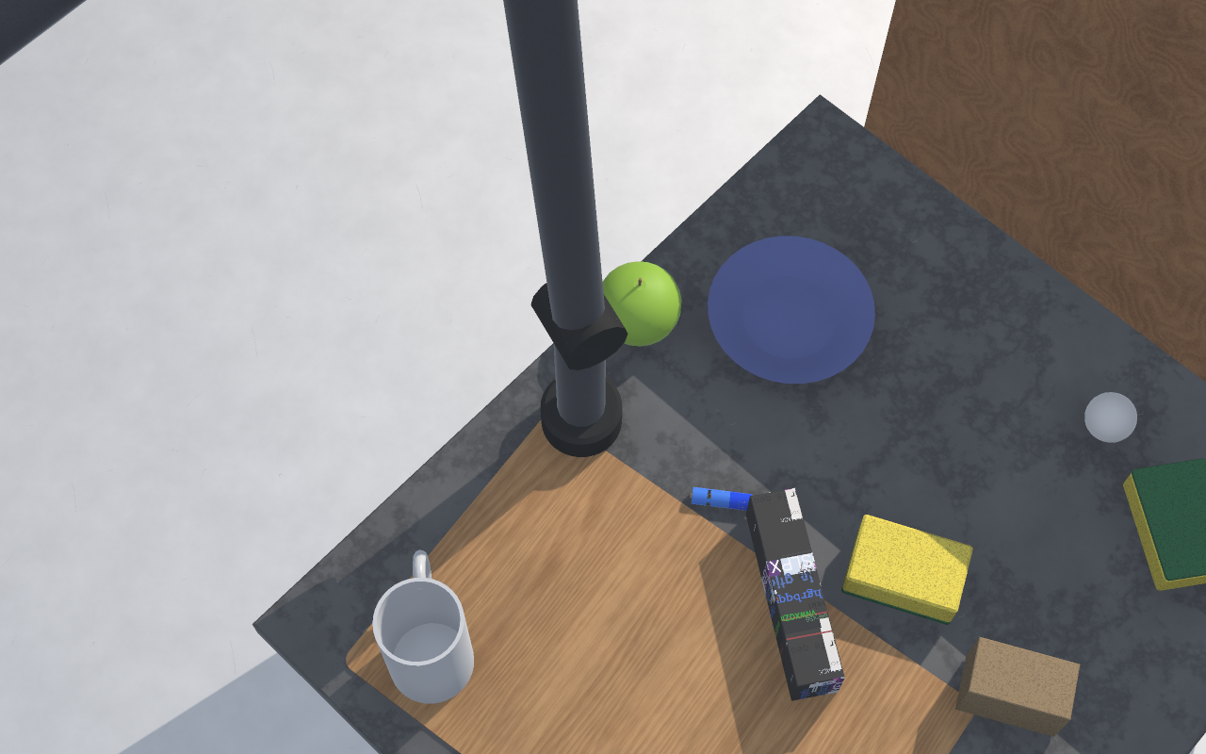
Q: Does the plate fit in 10 centimeters of space side to side?
A. Yes B. No
A: B
Q: For my lab report, what is the width of the mug?
A. 7 centimeters B. 15 centimeters C. 10 centimeters D. 21 centimeters
A: A
Q: Estimate how far from the lens the sponge at [1171, 520] is.
A. 64 centimeters B. 94 centimeters C. 138 centimeters
A: C
